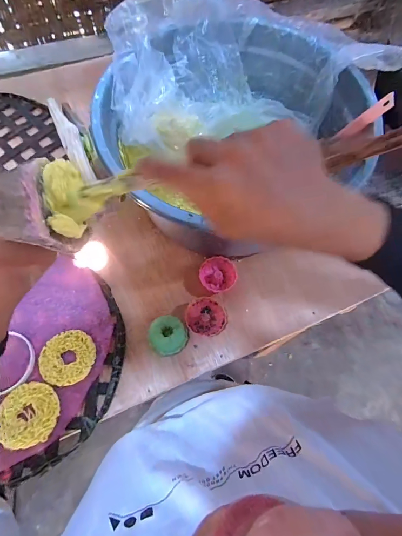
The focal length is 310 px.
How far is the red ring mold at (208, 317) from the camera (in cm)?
48.9
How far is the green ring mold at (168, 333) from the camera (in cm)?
47.0
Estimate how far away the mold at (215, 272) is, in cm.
52.3
